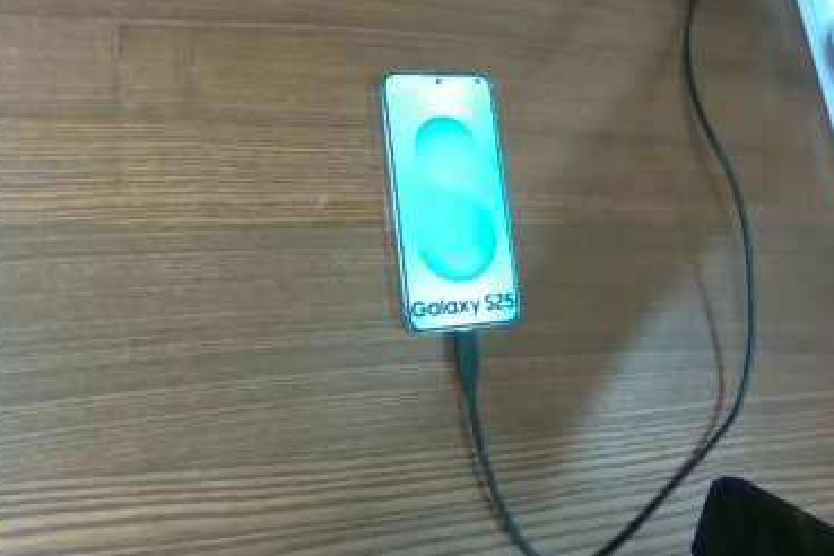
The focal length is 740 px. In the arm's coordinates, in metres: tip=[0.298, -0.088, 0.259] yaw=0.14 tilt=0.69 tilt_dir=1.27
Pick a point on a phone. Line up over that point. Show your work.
Phone: at (439, 107)
Where the gripper would land: (155, 411)
Error right in the picture ≈ 0.149 m
Error up in the picture ≈ 0.170 m
Picture right, in the arm's axes = (cos(yaw), sin(yaw)) = (cos(0.14), sin(0.14)) = (0.990, 0.140)
Picture up, in the arm's axes = (-sin(yaw), cos(yaw)) = (-0.140, 0.990)
Move = error right × picture right + error up × picture up = 0.149 × (0.990, 0.140) + 0.170 × (-0.140, 0.990) = (0.124, 0.189) m
Target = tip + move = (0.298, -0.088) + (0.124, 0.189) = (0.422, 0.101) m
Length of the move = √(0.124² + 0.189²) = 0.226 m
Lined up before moving (within 0.02 m)? 0.226 ≥ 0.02, so no
